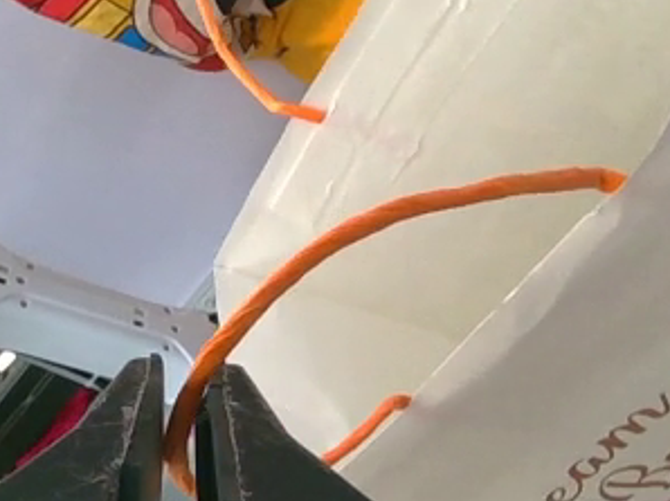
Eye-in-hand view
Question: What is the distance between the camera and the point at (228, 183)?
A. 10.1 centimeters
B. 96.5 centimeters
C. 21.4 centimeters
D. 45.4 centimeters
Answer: B. 96.5 centimeters

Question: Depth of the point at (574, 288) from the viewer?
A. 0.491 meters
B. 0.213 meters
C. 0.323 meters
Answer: B. 0.213 meters

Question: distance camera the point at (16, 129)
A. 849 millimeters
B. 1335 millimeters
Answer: A. 849 millimeters

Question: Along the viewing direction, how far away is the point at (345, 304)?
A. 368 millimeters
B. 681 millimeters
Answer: A. 368 millimeters

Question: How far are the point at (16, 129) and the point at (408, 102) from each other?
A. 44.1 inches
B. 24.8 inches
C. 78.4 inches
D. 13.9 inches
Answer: B. 24.8 inches

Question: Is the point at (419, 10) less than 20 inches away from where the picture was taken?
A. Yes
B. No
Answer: A. Yes

